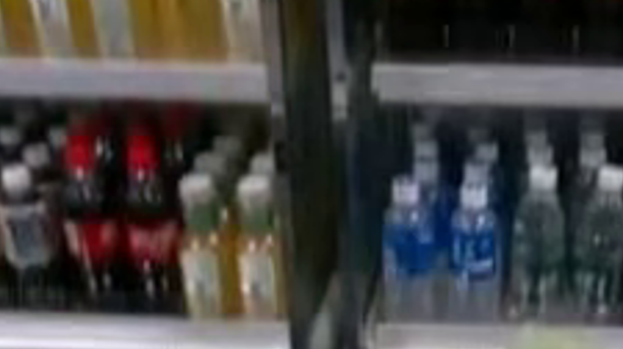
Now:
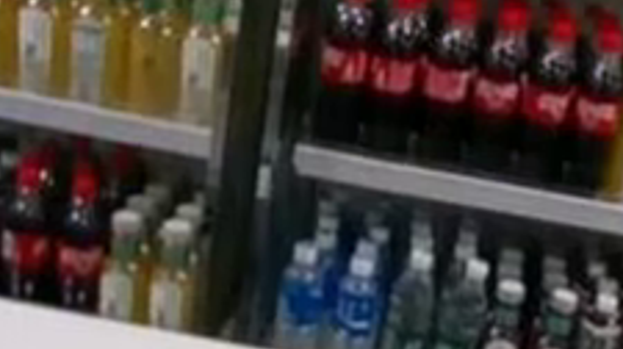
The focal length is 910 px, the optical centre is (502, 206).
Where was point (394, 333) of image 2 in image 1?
[524, 268]
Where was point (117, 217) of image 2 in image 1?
[185, 185]
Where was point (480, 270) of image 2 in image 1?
[614, 178]
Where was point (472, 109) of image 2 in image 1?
out of view
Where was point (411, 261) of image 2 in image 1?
[530, 181]
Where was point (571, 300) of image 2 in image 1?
out of view
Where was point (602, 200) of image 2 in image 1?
out of view
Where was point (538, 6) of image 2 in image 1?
out of view
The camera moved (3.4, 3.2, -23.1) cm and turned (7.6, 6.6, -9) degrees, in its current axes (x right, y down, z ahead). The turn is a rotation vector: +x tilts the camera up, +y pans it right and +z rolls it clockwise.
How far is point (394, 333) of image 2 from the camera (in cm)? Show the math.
Match in image 1: (524, 268)
Lens distortion: small
Without the rotation = (524, 268) rotated by (-7.6, -6.6, 9) degrees = (399, 386)
Parallax in y = 386 - 333 = 53 px
Pixels from centre = 386 - 206 = 180 px
Depth = (focal length * move down - pixels from centre * move ahead) / parallax = (910 * 3.2 - 180 * (-23.1)) / 53 = (2912 - (-4158)) / 53 = 7070 / 53 = 133.4 cm
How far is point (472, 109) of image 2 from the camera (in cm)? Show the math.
Match in image 1: out of view, so can't triangulate
Depth by eye: about 127.3 cm
